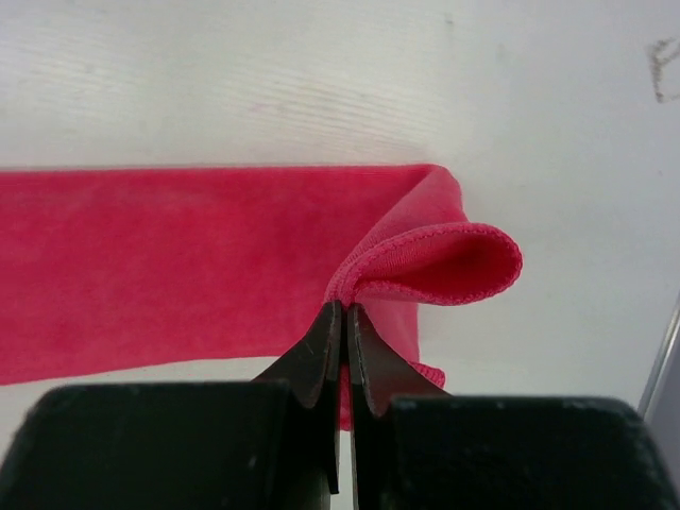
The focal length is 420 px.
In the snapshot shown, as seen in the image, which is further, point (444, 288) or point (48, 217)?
point (48, 217)

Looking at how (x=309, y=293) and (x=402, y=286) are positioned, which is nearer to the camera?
(x=402, y=286)

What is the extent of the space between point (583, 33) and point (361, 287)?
28.0cm

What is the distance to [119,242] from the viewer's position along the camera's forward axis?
0.268 meters

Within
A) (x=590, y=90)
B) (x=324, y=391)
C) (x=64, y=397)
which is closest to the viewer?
(x=64, y=397)

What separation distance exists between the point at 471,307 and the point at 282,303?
0.152m

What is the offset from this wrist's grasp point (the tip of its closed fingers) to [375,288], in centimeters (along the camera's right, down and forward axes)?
(1.1, -0.8, 0.6)

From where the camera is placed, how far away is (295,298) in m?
0.306

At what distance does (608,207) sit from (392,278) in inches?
10.48

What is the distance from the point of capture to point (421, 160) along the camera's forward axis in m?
0.301

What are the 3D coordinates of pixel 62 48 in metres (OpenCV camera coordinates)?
(-0.171, -0.127, 0.246)

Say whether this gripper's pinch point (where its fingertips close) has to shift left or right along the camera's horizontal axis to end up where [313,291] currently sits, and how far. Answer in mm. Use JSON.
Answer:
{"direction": "left", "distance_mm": 24}

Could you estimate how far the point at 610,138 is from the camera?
0.321 metres

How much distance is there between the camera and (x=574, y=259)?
34.5cm

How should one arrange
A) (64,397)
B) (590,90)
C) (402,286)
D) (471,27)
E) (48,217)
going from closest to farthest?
(64,397)
(402,286)
(48,217)
(471,27)
(590,90)

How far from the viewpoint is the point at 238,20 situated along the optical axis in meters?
0.258

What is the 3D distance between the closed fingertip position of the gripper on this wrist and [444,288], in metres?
0.046

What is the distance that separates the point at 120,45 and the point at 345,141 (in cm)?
15.0

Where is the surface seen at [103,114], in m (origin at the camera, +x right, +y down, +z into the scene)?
(-0.153, -0.092, 0.259)

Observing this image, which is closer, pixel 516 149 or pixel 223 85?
pixel 223 85

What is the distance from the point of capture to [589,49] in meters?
0.300

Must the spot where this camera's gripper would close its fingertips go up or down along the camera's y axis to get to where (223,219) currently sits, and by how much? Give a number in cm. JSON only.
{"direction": "up", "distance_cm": 4.6}

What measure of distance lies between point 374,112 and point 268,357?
0.196m

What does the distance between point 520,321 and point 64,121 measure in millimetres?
362

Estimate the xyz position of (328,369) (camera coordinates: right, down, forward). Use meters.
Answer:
(-0.004, 0.022, 0.087)

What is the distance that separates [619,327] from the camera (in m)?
0.372

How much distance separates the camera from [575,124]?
313 mm
